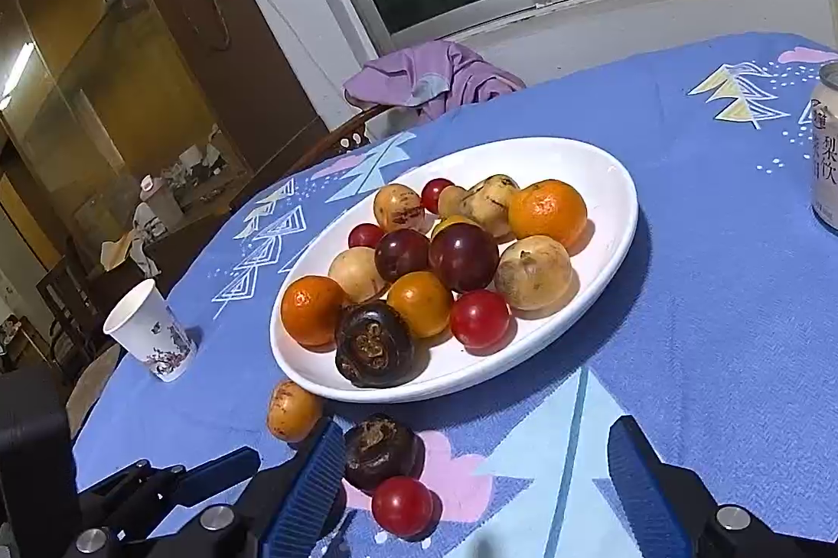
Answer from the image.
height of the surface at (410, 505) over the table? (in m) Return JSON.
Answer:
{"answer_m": 0.019}
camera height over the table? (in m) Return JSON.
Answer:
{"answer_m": 0.183}
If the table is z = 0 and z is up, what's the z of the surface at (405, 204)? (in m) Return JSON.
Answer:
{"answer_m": 0.036}
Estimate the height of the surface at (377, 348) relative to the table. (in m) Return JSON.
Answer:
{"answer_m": 0.037}
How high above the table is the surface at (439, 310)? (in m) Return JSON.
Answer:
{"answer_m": 0.029}
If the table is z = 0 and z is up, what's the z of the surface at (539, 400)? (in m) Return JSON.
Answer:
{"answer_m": 0.000}
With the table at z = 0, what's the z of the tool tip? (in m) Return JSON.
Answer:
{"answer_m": 0.077}
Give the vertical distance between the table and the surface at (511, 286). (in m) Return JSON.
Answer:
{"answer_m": 0.033}
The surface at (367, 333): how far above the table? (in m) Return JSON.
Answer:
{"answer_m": 0.044}
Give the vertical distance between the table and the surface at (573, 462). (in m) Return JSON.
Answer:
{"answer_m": 0.000}
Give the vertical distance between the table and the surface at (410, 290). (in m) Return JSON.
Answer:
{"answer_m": 0.043}
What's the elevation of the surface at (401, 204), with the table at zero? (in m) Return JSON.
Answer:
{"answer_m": 0.038}
